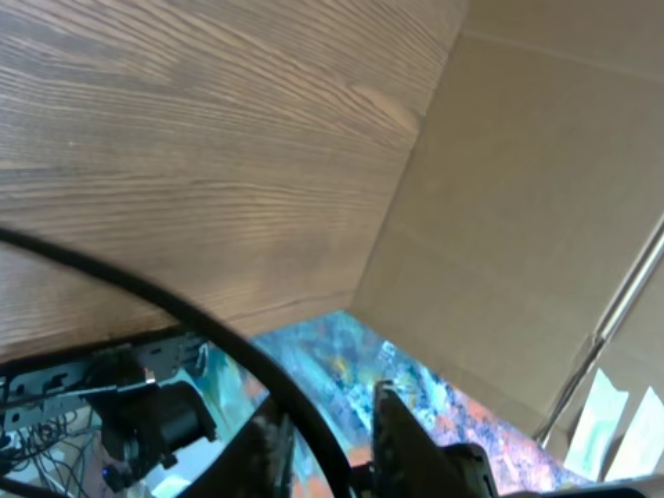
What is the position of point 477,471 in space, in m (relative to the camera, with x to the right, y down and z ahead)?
(0.059, 0.089, 0.178)

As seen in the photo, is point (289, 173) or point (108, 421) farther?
point (289, 173)

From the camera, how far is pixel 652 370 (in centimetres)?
66.6

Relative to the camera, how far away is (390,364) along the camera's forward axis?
37.10 inches

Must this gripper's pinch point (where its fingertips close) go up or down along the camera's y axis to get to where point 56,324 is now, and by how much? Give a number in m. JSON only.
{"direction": "down", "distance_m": 0.044}

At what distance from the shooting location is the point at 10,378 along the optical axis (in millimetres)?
429

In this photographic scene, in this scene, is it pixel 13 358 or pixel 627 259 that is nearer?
pixel 13 358

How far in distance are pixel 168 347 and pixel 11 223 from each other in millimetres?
247

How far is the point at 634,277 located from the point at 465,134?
36.2 cm

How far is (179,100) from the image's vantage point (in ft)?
1.50

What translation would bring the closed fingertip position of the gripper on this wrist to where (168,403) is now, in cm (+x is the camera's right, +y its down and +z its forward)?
(-15.5, 11.2, 33.0)

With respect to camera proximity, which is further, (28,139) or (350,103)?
(350,103)

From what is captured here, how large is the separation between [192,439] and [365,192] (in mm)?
521

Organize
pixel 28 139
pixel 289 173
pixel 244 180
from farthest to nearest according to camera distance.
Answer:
pixel 289 173
pixel 244 180
pixel 28 139

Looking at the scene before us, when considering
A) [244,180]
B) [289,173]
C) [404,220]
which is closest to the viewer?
[244,180]

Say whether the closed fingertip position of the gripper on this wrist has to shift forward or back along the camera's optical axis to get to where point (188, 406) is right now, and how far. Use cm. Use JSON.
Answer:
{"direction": "forward", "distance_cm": 34.0}

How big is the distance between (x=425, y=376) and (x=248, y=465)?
887 mm

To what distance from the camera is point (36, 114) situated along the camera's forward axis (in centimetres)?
36.5

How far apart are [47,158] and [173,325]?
0.903ft

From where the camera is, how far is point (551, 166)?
0.73 metres

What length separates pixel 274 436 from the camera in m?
0.08

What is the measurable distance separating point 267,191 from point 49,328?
301 mm

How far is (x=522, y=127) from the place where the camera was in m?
0.76

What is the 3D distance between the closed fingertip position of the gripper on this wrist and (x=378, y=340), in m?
0.88

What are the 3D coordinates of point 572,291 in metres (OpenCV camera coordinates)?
(0.393, 0.069, 0.726)

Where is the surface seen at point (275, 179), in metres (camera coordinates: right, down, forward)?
(-0.076, -0.096, 0.617)

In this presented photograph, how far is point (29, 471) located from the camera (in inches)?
18.28
